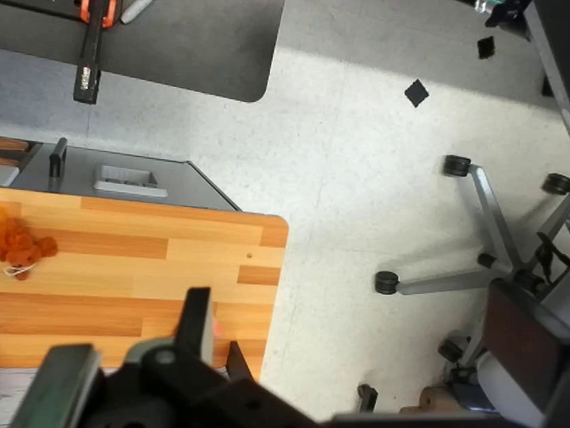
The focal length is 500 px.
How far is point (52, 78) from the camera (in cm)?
106.0
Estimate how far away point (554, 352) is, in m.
0.127
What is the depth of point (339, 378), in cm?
154.6
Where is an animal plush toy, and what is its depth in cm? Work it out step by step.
Pixel: (22, 250)
Edges: (0, 219), (35, 263)
Span in the image = √((35 − 0)² + (263 − 219)²) = 56 px
True span ≈ 6.4 cm
Depth = focal length × true span ÷ span in the image = 500 × 6.4 ÷ 56 = 57.1 cm
